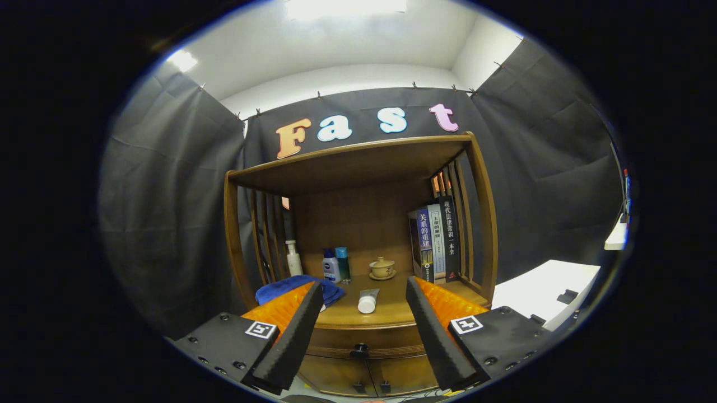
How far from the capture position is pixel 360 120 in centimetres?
126.7

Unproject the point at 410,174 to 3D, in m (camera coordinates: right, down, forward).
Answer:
(0.165, -0.133, 0.606)

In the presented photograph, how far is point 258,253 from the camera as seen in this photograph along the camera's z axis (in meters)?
0.442

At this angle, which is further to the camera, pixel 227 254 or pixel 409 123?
pixel 409 123

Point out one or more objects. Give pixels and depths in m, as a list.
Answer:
- white pump bottle (293, 258): 0.584 m
- white tube (368, 300): 0.362 m
- saucer (383, 277): 0.565 m
- folded blue towel (281, 287): 0.403 m
- wooden cabinet (358, 168): 0.477 m
- drawer (364, 341): 0.285 m

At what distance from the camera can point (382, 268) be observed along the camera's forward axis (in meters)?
0.563

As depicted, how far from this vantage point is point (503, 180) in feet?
3.603

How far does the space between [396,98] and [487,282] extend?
1628 millimetres

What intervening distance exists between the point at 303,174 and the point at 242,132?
4.874 feet

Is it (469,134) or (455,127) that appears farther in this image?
(455,127)

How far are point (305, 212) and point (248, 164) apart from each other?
3.294 ft

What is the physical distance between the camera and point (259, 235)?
0.459 m

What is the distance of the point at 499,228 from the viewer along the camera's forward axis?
1.038 meters

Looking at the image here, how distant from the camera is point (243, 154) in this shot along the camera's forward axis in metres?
1.303

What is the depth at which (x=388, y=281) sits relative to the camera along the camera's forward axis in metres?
0.567

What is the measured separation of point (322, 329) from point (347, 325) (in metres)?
0.054

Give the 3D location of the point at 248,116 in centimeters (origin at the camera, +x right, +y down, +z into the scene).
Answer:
(-117.9, -110.0, 138.9)

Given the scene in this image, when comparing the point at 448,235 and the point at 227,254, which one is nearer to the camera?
the point at 448,235
